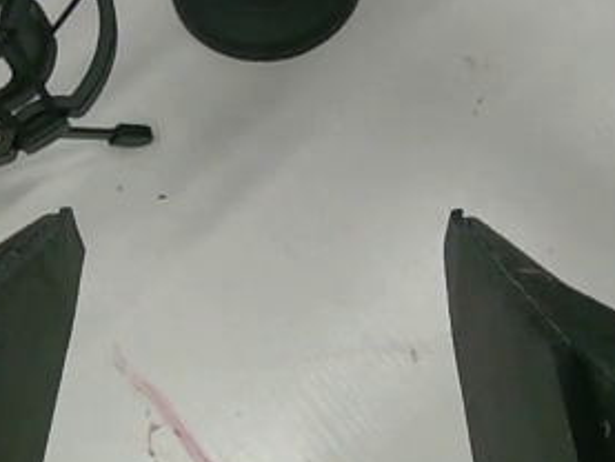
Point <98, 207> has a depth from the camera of 45.6 cm.
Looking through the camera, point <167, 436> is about 42.2 cm away.
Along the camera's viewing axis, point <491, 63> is 46.4 cm out.
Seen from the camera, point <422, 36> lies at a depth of 47.1 cm.
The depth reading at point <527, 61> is 46.3 cm.
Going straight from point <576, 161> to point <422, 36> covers 10.6 cm.
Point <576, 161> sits 44.6 cm from the camera.
